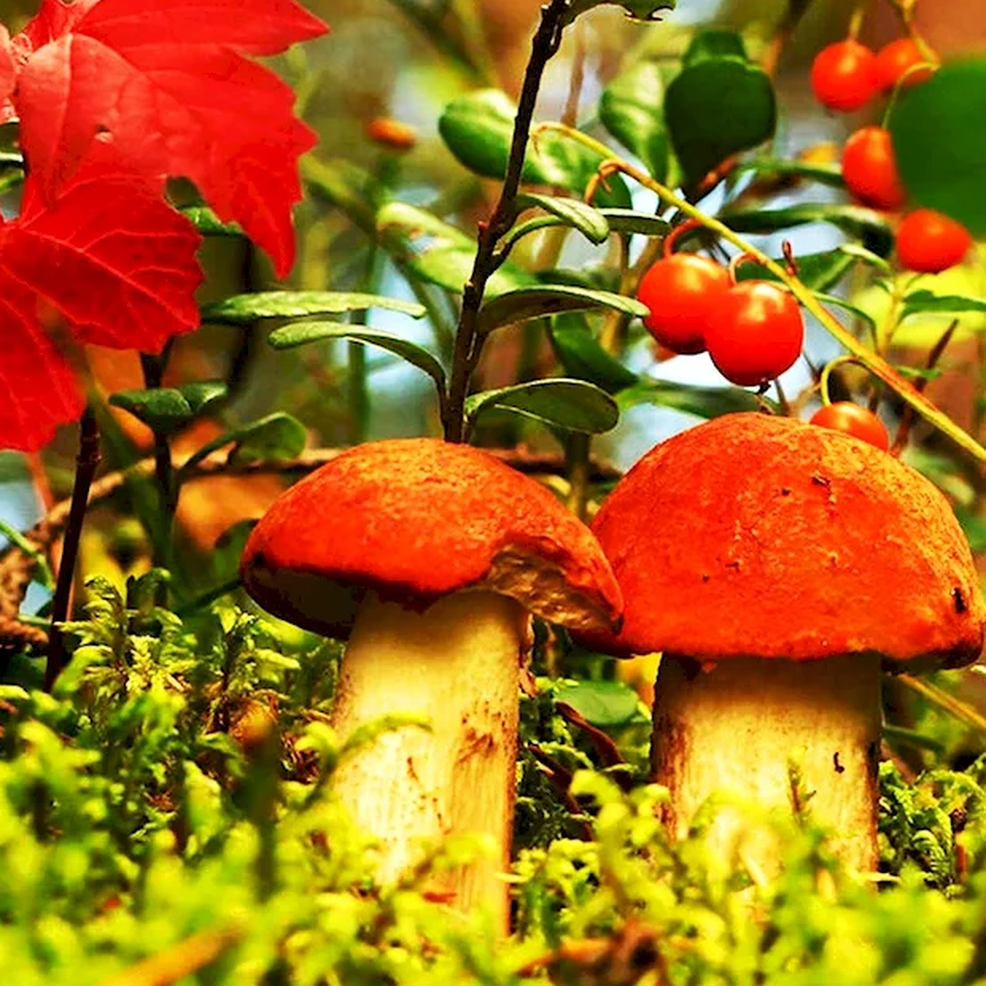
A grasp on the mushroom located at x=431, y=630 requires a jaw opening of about 3 cm.
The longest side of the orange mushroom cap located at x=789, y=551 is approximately 4 cm.
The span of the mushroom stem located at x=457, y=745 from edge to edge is 2 cm.
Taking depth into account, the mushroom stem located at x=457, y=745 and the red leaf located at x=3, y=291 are 7 cm apart.
